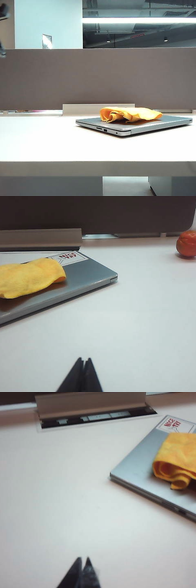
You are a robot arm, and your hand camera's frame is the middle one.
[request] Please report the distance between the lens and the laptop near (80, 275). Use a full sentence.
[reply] From the viewpoint of this photo, the laptop near (80, 275) is 0.442 m away.
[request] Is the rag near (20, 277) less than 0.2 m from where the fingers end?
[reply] no
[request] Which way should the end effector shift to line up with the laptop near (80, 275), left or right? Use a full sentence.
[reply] The lateral correction needed for the laptop near (80, 275) is to the left.
